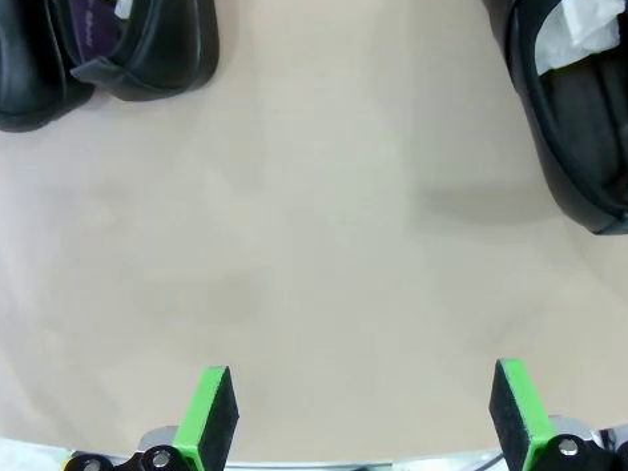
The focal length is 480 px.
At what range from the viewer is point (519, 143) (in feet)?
0.888

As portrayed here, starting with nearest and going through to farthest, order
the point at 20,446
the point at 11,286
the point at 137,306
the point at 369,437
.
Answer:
the point at 369,437 → the point at 137,306 → the point at 11,286 → the point at 20,446

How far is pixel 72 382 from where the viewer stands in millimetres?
466

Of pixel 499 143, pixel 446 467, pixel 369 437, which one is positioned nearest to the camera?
pixel 499 143

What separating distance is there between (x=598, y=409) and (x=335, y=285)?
0.724 ft

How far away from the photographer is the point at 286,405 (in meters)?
0.380

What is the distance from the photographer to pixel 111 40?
0.269 metres

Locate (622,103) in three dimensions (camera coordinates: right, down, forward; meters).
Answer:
(0.159, -0.070, 0.209)

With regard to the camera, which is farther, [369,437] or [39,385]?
[39,385]

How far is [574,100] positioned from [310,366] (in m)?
0.262

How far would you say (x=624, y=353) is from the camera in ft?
0.930

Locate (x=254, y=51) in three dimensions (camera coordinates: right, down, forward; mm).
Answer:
(-41, -123, 305)

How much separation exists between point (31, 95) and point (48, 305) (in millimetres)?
251

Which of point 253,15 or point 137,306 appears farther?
point 137,306

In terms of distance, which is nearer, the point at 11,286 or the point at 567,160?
the point at 567,160

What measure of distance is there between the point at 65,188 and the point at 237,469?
1.442ft

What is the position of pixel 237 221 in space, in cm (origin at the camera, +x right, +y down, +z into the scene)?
(-5.5, -1.0, 34.5)

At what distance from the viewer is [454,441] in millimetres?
344

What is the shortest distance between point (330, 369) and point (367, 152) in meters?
0.165

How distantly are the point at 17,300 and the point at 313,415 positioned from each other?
0.344 metres

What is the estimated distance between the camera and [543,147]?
19.9cm

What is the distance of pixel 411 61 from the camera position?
0.277m

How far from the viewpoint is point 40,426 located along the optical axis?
1.716 ft
